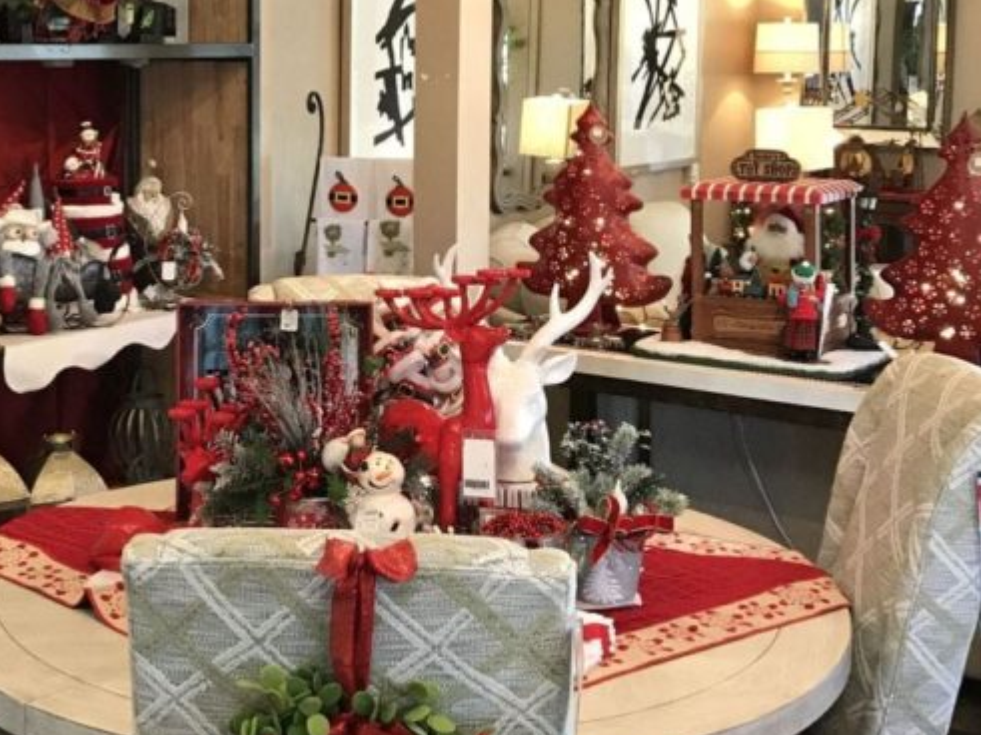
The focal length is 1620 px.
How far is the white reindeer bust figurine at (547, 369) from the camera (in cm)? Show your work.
Opposite edges: (593, 253), (523, 500)
True size ≈ 33.6 cm
Size in the image = √((593 - 523)² + (500 - 253)²) = 257 px
Depth = focal length × true size / size in the image = 1620 × 33.6 / 257 = 211.8 cm
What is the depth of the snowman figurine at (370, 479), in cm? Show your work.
Opposite edges: (353, 429), (395, 541)
True size ≈ 14.8 cm
Size in the image = √((395 - 353)² + (541 - 429)²) = 120 px
Depth = focal length × true size / size in the image = 1620 × 14.8 / 120 = 199.8 cm
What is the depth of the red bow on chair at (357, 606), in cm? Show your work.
Opposite edges: (354, 538), (349, 695)
True size ≈ 13.7 cm
Size in the image = √((354 - 349)² + (695 - 538)²) = 157 px
Depth = focal length × true size / size in the image = 1620 × 13.7 / 157 = 141.4 cm
